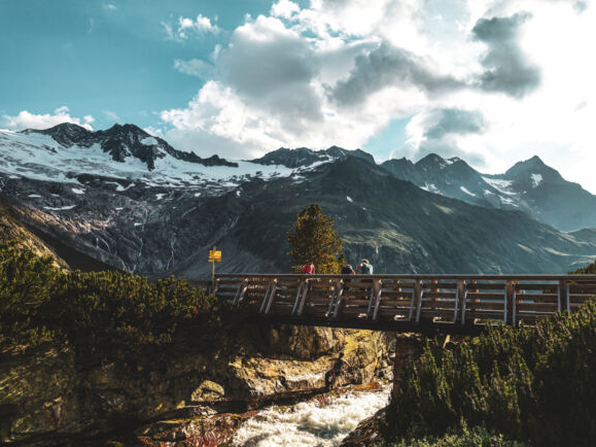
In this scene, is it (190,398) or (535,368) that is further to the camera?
(190,398)

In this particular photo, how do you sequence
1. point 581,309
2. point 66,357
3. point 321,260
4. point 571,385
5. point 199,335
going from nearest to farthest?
1. point 571,385
2. point 581,309
3. point 66,357
4. point 199,335
5. point 321,260

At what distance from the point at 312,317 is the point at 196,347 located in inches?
189

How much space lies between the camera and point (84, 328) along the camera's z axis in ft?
42.6

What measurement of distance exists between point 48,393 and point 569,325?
47.6 feet

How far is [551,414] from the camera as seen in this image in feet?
19.8

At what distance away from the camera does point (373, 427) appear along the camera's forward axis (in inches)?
511

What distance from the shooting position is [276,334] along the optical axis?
17.8 metres

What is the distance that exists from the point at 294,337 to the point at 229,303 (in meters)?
3.83

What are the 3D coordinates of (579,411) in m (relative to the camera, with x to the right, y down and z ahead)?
(4.20, 2.81, 5.47)

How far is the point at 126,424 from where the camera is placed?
13.1 metres

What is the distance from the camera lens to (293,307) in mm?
16136

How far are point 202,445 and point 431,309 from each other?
946cm

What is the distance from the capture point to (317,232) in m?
36.3

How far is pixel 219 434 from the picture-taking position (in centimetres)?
1390

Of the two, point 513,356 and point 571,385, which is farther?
point 513,356

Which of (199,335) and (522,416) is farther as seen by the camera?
(199,335)

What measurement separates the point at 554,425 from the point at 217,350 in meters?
12.6

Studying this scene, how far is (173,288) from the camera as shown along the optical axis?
15.5 meters

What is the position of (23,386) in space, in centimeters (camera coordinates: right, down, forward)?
(-824, 492, 1158)

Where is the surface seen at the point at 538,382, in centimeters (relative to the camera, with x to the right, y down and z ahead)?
(457, 303, 696)

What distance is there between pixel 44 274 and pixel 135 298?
2.87 meters

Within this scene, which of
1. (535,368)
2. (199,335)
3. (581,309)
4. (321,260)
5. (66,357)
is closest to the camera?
(535,368)
